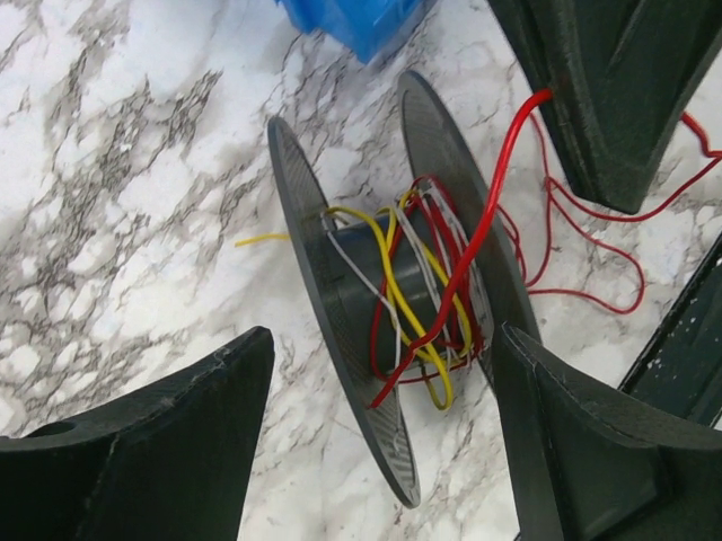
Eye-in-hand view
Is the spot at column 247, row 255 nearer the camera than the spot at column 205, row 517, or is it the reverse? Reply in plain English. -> The spot at column 205, row 517 sits closer.
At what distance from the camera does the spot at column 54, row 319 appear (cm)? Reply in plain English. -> I'd say 37.5cm.
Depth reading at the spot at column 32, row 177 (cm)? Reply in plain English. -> Roughly 38.9cm.
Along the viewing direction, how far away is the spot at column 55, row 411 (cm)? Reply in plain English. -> 36.8cm.
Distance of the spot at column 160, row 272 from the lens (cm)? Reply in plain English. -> Close to 37.1cm.
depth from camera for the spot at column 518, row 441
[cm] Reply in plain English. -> Around 11.2cm.
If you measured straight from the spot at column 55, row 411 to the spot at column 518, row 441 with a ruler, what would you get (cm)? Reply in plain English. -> That's roughly 36.6cm.
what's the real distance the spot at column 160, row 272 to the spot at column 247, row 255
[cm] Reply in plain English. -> Looks like 6.5cm.
